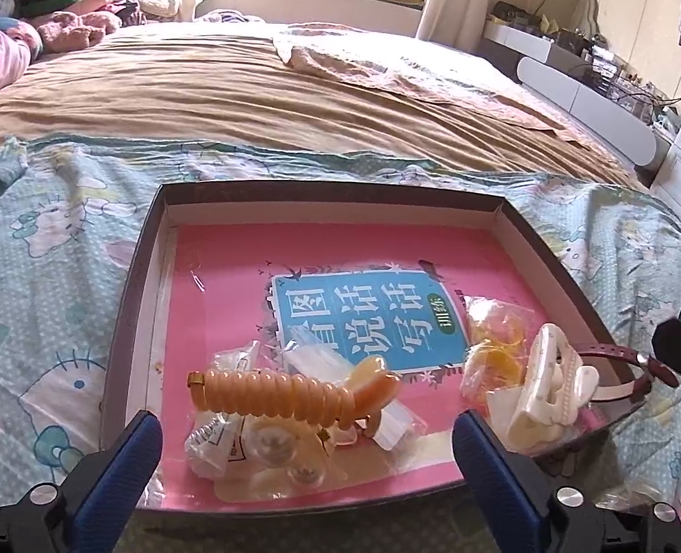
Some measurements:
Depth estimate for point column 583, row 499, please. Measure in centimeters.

I'd say 6.2 centimeters.

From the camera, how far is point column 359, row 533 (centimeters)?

The depth is 14.4 centimeters.

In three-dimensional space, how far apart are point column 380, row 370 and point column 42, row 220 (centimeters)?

I get 31.9 centimeters.

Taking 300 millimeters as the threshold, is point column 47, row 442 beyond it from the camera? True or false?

False.

